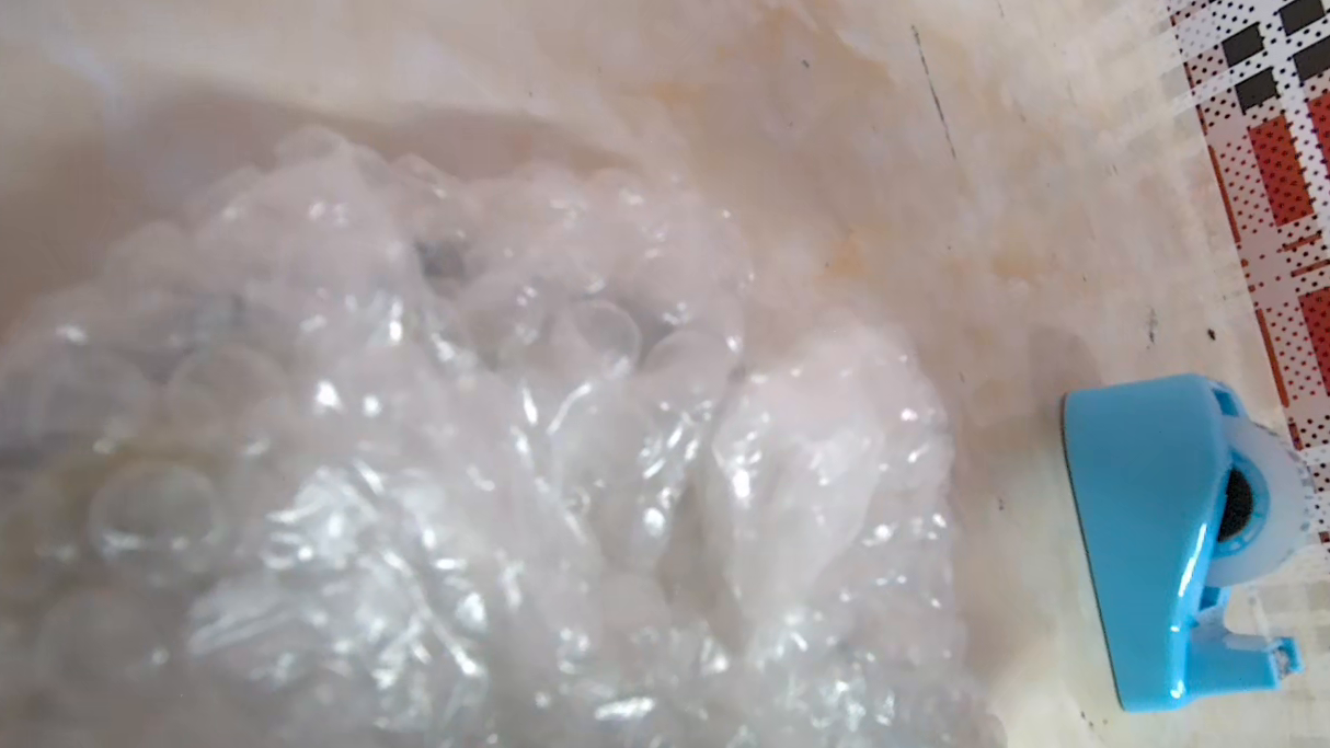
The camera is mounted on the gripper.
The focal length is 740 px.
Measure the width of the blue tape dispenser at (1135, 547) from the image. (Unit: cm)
approx. 7.9 centimeters
